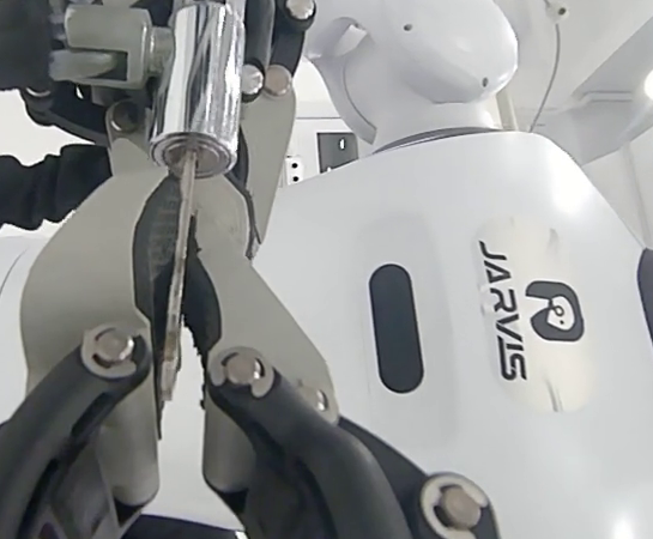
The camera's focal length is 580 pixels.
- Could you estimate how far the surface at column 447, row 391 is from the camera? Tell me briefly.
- 12.4 in, roughly.
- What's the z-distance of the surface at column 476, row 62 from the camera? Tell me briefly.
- Depth: 17.7 in.
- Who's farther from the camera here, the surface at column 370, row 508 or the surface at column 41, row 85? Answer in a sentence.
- The surface at column 41, row 85 is the more distant one.
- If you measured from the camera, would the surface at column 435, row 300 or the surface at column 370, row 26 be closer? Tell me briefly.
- The surface at column 435, row 300, I think.
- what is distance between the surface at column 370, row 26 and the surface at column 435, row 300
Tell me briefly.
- Around 9.3 in, point to point.
